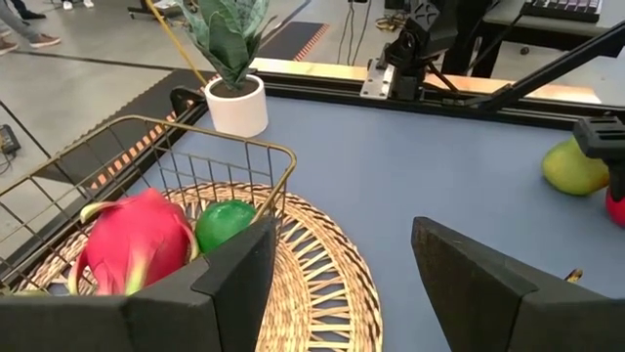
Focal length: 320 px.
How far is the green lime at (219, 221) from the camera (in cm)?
30.4
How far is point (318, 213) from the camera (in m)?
0.39
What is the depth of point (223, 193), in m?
0.42
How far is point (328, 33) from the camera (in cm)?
338.7
